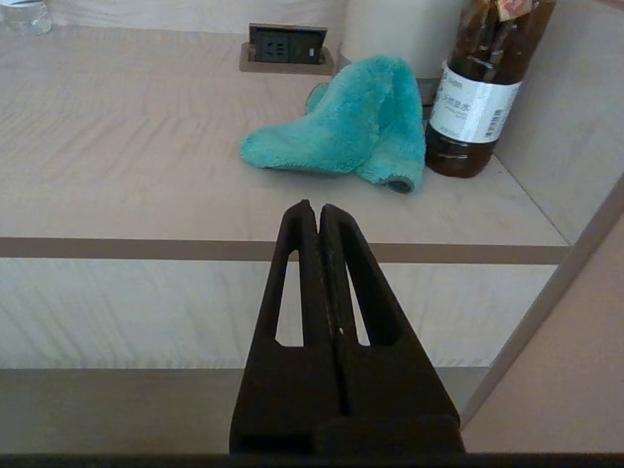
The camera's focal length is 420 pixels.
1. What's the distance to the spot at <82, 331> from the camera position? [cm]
34.8cm
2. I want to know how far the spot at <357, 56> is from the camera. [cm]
47.5cm
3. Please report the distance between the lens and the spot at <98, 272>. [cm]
30.5cm
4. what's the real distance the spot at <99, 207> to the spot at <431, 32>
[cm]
35.8cm
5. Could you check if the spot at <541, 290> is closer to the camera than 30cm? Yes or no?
no
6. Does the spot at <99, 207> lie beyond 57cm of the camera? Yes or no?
no
